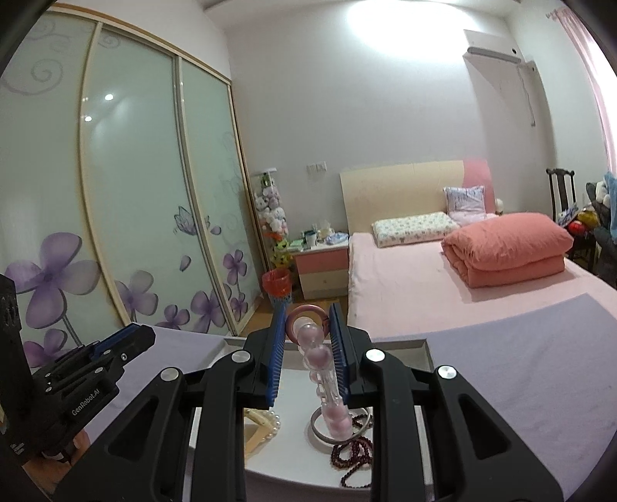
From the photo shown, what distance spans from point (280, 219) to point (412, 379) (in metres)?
2.05

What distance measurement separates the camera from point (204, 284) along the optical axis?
145.6 cm

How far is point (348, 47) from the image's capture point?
162.3cm

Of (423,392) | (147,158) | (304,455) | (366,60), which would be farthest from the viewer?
(366,60)

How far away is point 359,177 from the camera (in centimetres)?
194.8

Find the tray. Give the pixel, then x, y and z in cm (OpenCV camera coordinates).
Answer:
(400,343), at (12.6, 12.5, 29.0)

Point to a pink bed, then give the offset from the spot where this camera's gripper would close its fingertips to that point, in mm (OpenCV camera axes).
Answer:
(443, 278), offset (673, 102, 921)

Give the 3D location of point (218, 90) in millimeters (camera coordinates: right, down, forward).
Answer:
(-830, -1475, 1712)

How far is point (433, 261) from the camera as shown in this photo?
1.26 m

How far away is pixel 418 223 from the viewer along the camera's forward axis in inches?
66.87

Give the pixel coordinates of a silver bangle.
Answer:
[319, 429]

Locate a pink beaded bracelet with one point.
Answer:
(317, 356)

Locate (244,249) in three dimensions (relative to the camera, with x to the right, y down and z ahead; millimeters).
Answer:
(-551, -10, 2017)

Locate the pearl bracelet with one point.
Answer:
(268, 421)

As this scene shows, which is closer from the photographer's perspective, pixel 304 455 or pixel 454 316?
pixel 304 455

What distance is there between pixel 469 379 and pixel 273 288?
5.914ft

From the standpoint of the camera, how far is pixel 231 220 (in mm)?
1866

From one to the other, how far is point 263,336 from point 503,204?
8.469 ft

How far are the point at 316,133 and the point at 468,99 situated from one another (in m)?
1.56

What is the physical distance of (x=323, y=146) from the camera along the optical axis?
197.6 centimetres

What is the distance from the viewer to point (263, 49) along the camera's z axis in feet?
5.78

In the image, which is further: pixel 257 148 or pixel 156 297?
pixel 257 148
